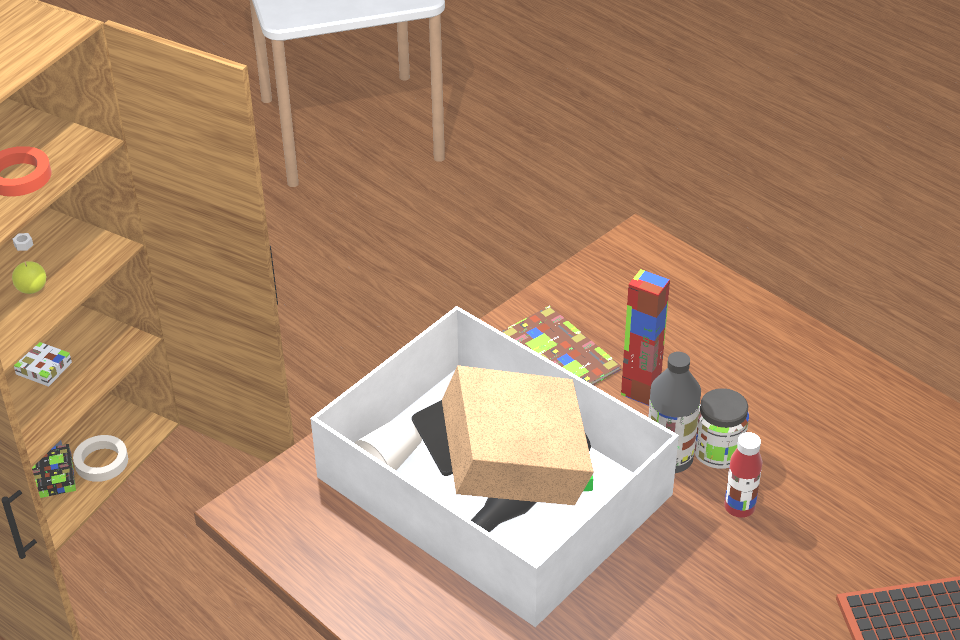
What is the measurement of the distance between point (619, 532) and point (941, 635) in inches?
17.00

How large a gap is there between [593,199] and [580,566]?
2.029 m

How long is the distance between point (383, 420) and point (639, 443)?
14.86 inches

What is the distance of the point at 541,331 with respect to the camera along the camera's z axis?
2526 mm

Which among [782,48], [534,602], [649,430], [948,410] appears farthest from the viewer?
[782,48]

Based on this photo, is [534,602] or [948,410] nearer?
[534,602]

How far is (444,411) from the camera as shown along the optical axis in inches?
87.88

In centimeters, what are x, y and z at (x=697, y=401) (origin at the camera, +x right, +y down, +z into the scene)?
(29.7, 11.1, 224.2)

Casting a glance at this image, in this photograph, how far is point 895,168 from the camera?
163.70 inches

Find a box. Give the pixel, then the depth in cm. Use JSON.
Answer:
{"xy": [644, 334], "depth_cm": 233.2}

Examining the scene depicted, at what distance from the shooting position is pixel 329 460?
226.9 centimetres

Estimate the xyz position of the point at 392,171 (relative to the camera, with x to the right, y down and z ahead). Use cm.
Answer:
(-22.2, -37.7, 416.9)

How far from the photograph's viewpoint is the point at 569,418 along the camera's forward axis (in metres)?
2.199

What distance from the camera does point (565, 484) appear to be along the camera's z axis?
2.156m

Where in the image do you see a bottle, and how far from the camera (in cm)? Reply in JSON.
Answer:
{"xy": [744, 476], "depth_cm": 220.3}

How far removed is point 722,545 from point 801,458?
0.205 m

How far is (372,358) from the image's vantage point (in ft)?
12.025

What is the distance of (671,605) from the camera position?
7.054ft

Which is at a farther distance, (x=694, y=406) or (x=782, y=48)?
(x=782, y=48)
